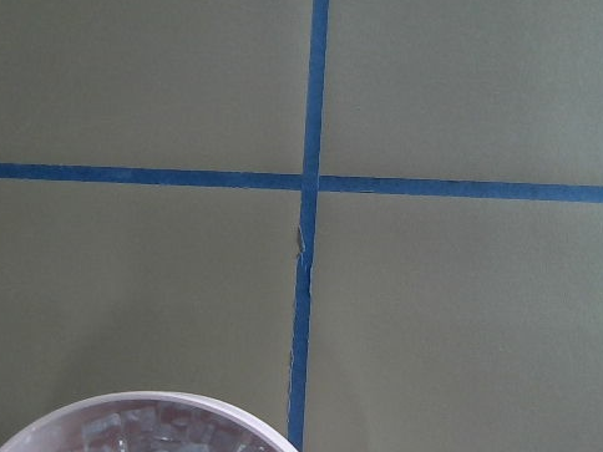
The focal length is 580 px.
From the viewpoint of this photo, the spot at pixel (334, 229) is 36 cm away.
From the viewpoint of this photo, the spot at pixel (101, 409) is 30 cm away.
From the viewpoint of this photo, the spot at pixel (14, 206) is 39 cm away.
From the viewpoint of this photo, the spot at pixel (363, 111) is 37 cm away.
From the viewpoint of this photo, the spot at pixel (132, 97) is 39 cm away.
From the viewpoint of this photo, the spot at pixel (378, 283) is 36 cm away.
